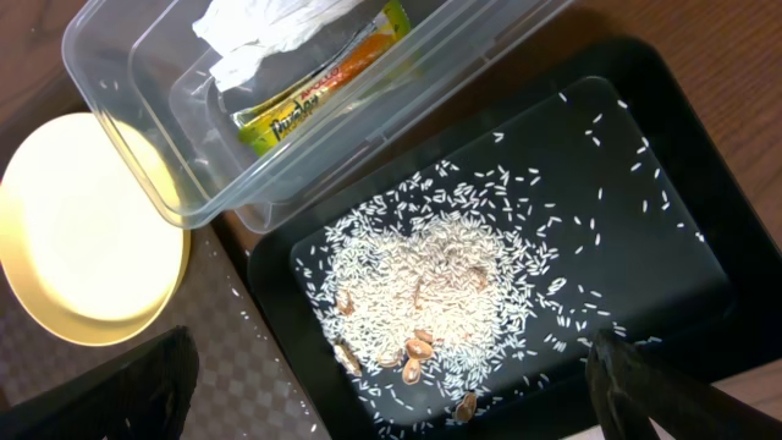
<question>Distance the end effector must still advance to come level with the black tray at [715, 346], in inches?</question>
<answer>4.2 inches</answer>
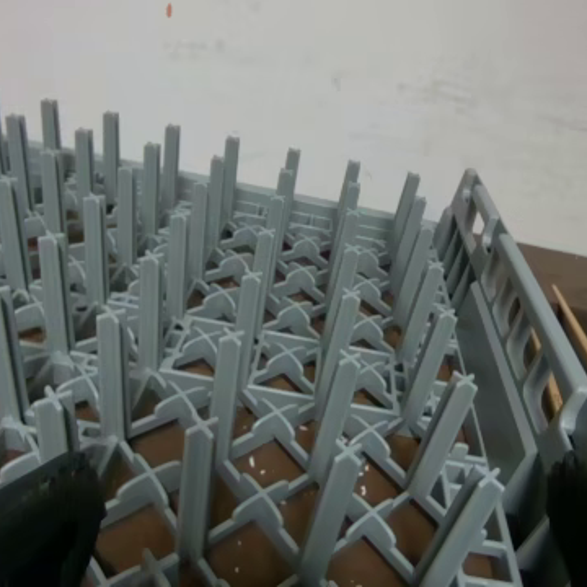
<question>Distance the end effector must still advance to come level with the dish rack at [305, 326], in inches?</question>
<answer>10.0 inches</answer>
